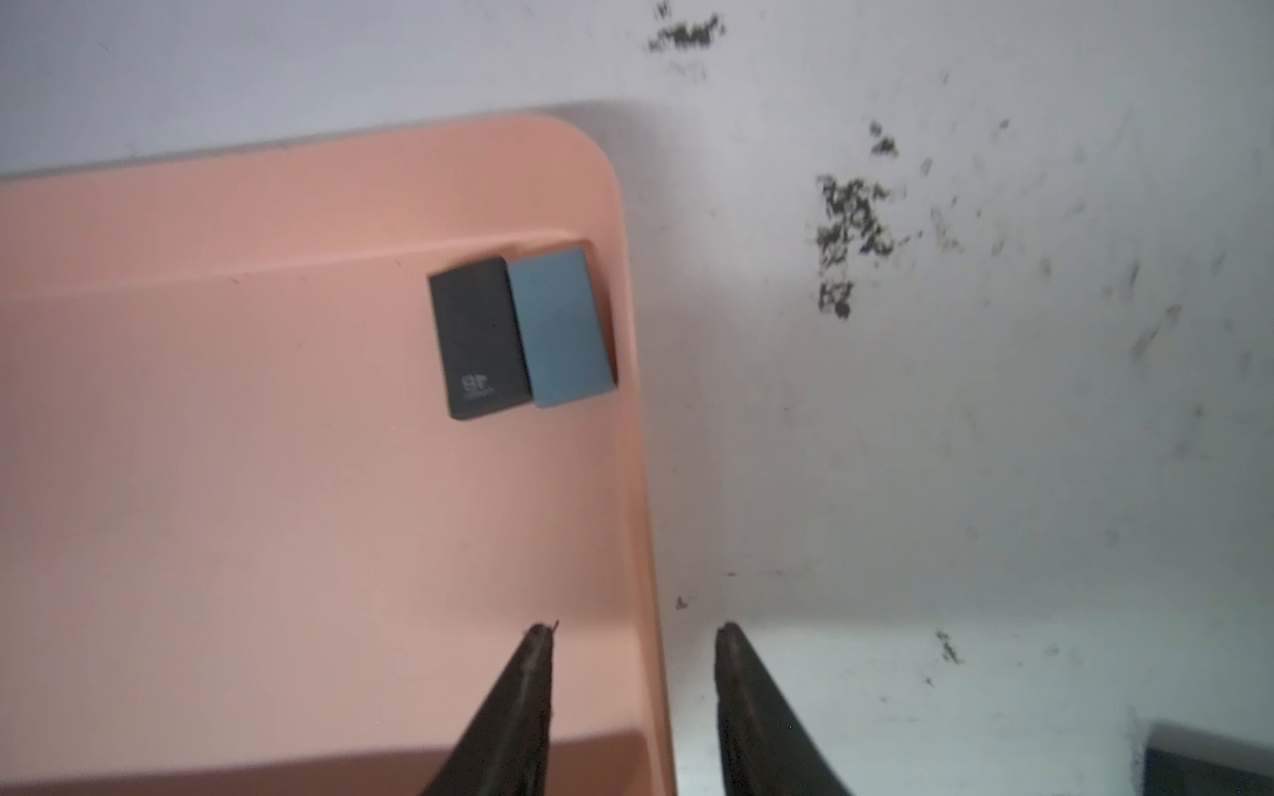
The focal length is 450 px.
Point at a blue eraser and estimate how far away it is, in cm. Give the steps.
Position in the image: (564, 349)
Opposite edges: (541, 256), (575, 399)
Span in pixels = √((575 - 541)² + (399 - 256)²) = 147 px
Physical span ≈ 4.4 cm
Distance from the camera = focal length · physical span / span in pixels = 450 · 4.4 / 147 = 13.5 cm
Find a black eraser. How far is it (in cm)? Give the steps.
Position in the image: (484, 366)
Opposite edges: (463, 265), (492, 412)
Span in pixels = √((492 - 463)² + (412 - 265)²) = 150 px
Physical span ≈ 4.5 cm
Distance from the camera = focal length · physical span / span in pixels = 450 · 4.5 / 150 = 13.5 cm
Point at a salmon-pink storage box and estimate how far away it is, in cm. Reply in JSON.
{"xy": [285, 556], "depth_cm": 14.1}
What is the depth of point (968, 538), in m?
0.134
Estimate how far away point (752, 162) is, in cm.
15.7
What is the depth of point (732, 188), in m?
0.156
